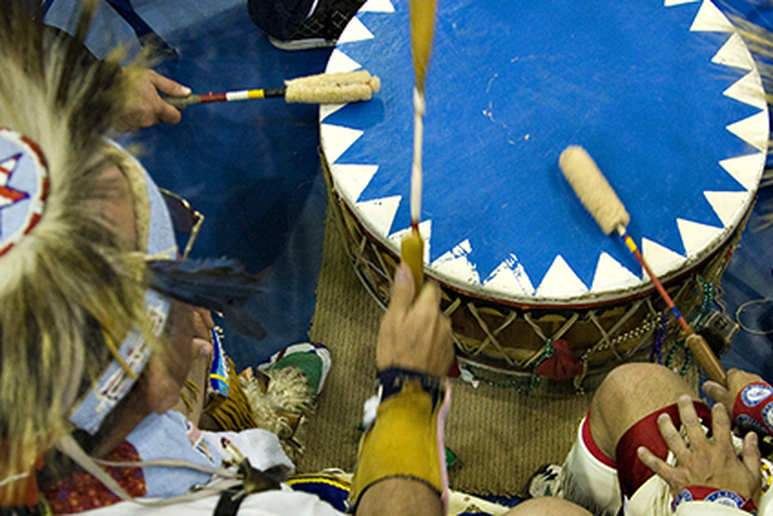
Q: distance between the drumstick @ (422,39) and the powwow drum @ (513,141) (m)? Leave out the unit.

0.34

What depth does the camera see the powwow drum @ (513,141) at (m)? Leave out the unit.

1.47

